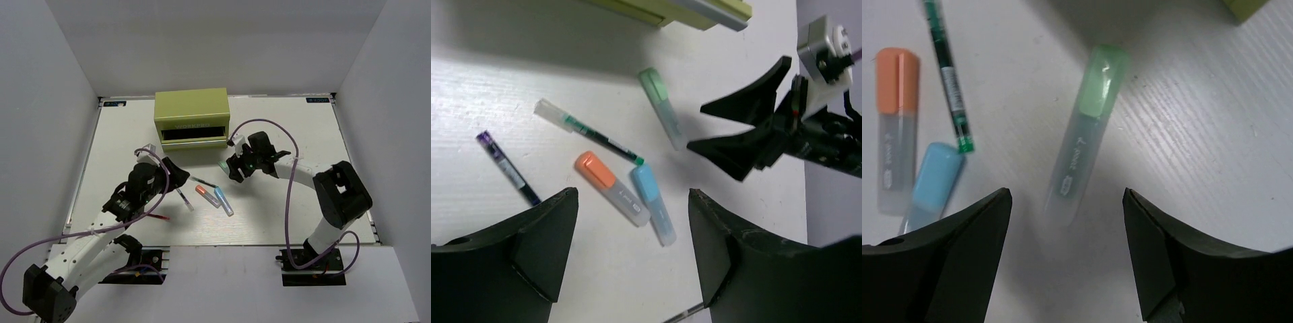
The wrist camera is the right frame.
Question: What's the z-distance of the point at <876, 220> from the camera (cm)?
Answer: 20.8 cm

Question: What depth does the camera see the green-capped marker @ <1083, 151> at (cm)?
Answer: 17.1 cm

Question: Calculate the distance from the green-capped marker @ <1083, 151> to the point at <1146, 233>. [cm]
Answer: 7.9 cm

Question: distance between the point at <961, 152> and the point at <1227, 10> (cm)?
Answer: 19.5 cm

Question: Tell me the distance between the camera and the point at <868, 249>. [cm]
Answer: 6.4 cm

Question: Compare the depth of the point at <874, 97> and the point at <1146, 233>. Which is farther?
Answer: the point at <874, 97>

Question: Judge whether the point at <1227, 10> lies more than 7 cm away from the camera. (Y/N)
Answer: Y

